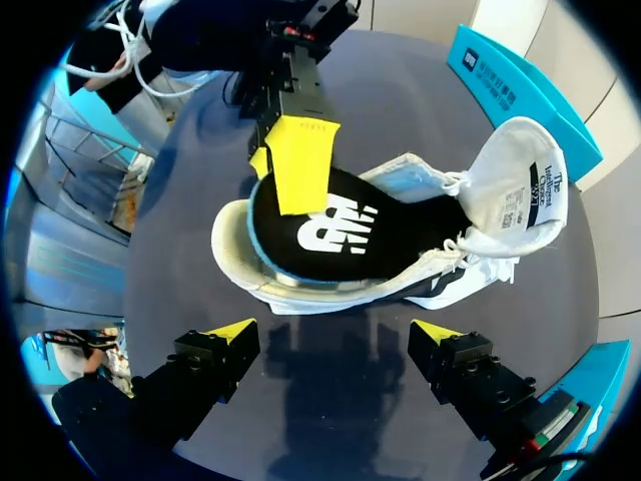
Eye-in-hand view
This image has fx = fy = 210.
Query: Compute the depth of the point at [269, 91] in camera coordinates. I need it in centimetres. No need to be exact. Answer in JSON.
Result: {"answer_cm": 8}
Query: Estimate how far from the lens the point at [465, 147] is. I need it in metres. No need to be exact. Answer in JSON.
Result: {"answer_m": 0.25}
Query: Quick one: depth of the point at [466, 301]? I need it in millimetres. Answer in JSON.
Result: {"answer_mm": 194}
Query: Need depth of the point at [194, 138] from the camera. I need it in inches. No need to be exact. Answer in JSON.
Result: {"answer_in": 11}
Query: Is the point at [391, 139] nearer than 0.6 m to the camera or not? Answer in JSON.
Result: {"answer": true}
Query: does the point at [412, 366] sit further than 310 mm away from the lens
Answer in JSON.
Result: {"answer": false}
